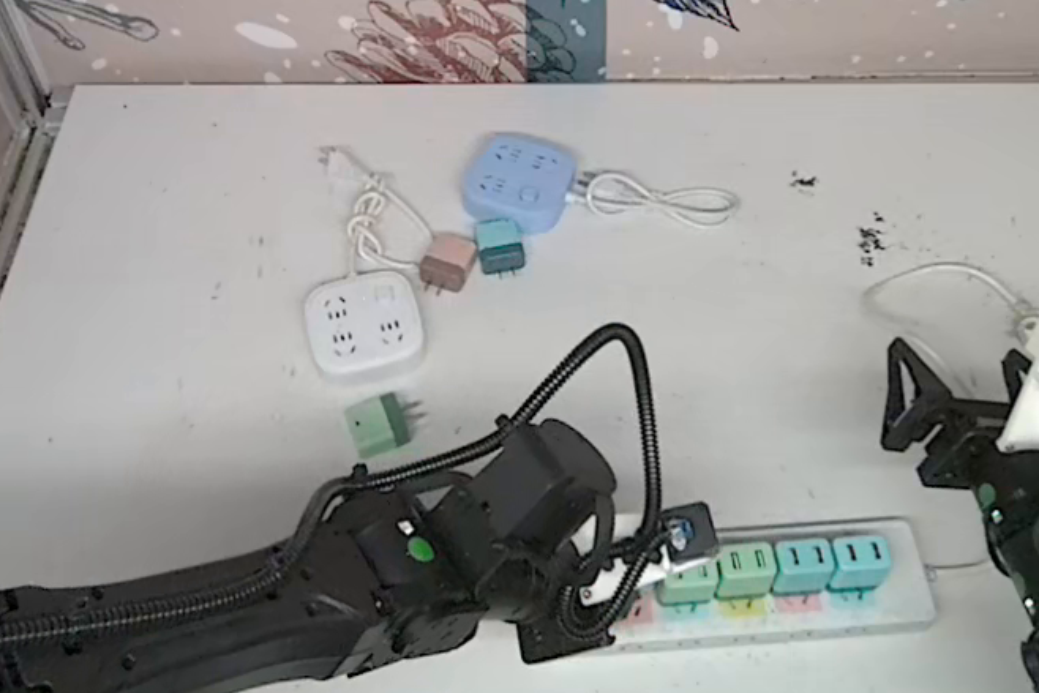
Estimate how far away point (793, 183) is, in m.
1.152
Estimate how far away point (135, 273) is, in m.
1.085
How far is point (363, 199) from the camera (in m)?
1.114
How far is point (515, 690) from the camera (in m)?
0.846
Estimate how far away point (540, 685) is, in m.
0.847
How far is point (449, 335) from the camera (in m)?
1.043
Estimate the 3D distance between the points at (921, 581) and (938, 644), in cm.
4.7
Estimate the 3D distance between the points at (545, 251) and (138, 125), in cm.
46.8
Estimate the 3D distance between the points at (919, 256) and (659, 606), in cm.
44.7
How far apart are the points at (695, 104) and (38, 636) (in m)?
0.907
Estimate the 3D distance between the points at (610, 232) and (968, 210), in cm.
35.3
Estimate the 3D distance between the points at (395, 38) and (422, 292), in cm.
32.0
